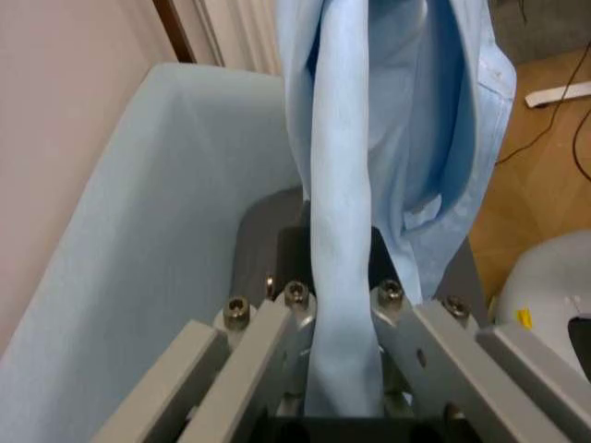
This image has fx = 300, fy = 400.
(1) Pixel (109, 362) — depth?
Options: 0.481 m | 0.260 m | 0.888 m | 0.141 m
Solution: 0.481 m
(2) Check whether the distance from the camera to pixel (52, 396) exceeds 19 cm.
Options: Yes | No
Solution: Yes
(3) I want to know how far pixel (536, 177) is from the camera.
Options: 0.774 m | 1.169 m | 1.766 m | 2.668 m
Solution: 1.169 m
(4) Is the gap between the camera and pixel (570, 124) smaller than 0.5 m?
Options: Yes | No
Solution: No
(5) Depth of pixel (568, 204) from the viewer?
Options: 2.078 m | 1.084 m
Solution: 1.084 m
